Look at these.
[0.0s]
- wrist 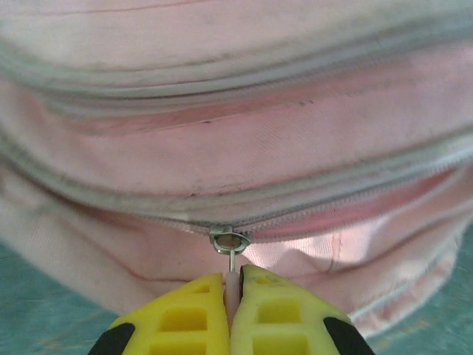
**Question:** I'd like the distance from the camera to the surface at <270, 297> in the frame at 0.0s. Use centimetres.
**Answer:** That's 7.2 cm.

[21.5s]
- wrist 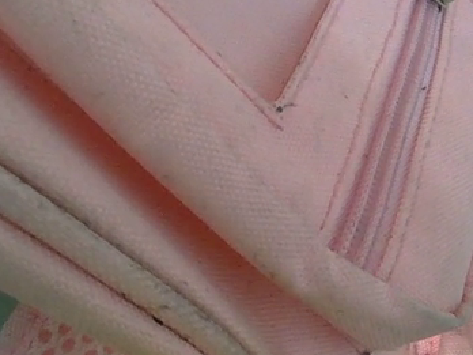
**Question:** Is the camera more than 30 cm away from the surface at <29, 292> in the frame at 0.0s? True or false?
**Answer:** False

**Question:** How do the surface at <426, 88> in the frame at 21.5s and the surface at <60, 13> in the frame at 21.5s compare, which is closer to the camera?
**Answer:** The surface at <60, 13> in the frame at 21.5s sits closer.

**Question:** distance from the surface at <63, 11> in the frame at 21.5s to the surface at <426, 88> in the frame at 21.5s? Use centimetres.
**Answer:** Straight line: 8.6 cm.

